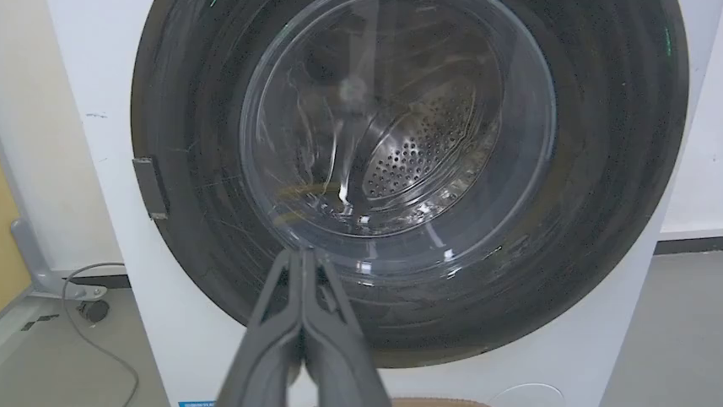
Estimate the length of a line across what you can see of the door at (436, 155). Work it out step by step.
True span ~ 48.9 cm
Endpoints: (135, 155), (677, 155)
Span in pixels = 677 - 135 = 542 px
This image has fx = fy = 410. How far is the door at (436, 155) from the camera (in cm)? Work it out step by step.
Distance from the camera = focal length * true span / span in pixels = 410 * 48.9 / 542 = 37.0 cm
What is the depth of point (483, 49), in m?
0.39
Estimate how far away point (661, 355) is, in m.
0.75
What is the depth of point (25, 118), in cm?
93.5
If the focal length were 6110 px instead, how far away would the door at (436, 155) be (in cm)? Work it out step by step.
Distance from the camera = focal length * true span / span in pixels = 6110 * 48.9 / 542 = 551.3 cm
